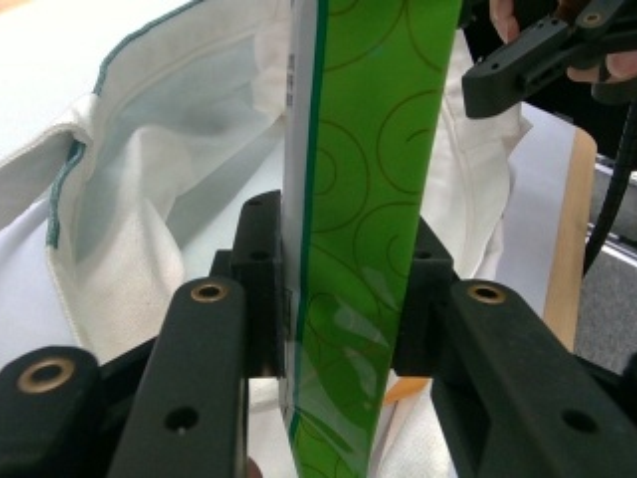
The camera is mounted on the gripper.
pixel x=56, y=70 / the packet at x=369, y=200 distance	36.8 centimetres.
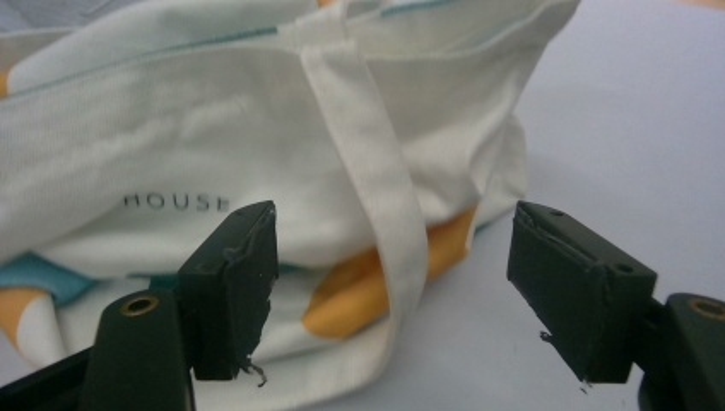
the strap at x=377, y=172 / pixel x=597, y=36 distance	27.0 centimetres.
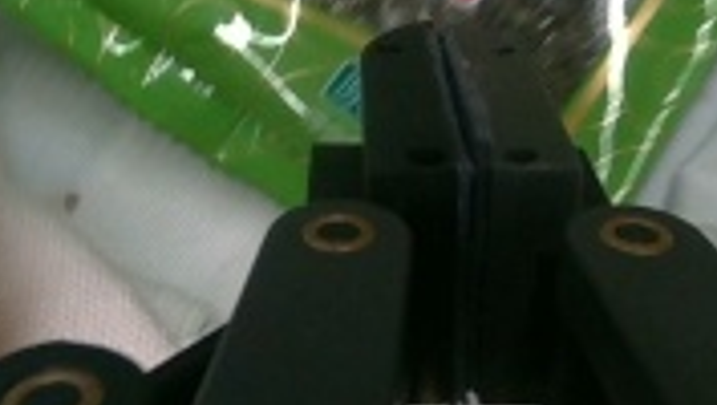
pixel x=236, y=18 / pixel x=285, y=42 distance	0.8 centimetres.
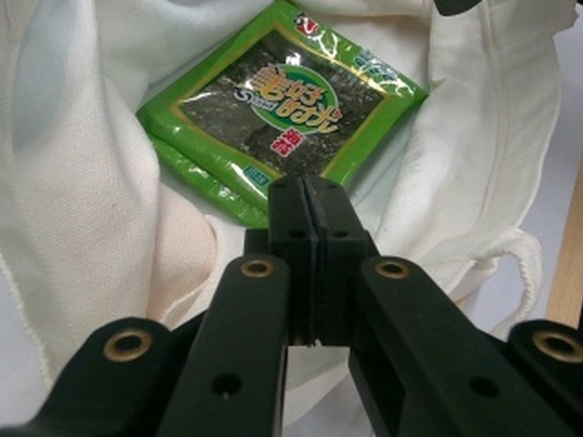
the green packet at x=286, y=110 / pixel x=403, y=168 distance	7.0 centimetres.
